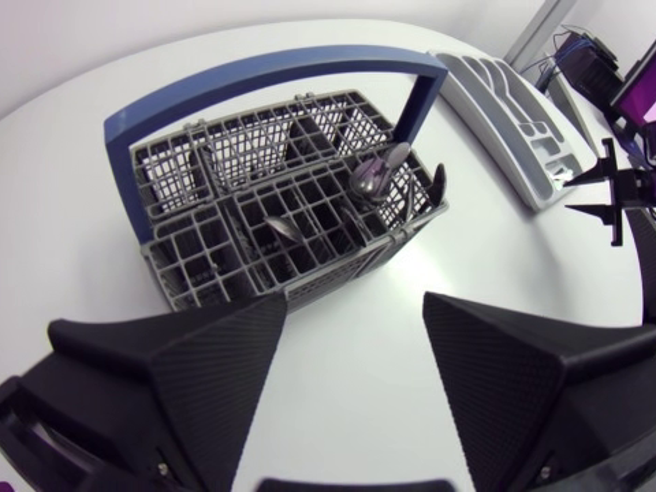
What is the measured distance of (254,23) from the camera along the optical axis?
49.8 centimetres

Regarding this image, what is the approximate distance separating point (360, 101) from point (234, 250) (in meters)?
0.188

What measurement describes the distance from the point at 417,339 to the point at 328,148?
214mm

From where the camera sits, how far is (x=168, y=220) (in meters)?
0.177

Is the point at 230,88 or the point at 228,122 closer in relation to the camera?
the point at 230,88

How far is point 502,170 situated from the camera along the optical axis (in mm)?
456

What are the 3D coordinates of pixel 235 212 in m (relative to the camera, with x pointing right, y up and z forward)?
(-0.061, 0.021, 0.198)

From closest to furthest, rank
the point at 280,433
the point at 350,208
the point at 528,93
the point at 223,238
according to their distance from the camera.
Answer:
the point at 223,238 → the point at 350,208 → the point at 280,433 → the point at 528,93

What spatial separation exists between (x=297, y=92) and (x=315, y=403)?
1.346 feet

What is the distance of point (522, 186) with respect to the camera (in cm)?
41.7

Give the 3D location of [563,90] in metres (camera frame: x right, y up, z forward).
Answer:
(0.943, 0.615, 0.861)

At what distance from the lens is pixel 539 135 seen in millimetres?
475

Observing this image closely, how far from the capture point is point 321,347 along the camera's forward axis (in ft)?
0.944

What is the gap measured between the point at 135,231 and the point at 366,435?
26.1 cm

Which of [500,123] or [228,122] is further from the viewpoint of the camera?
[500,123]

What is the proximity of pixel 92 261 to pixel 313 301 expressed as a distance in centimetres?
24.5

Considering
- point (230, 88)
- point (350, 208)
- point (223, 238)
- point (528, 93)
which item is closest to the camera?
point (230, 88)

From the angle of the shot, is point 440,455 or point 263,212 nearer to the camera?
point 263,212

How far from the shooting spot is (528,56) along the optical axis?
0.658m

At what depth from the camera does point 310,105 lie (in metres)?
0.257

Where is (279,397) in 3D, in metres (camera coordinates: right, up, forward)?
(-0.047, -0.139, 0.260)

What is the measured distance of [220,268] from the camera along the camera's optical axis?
0.189 metres

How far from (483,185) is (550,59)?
1150 millimetres
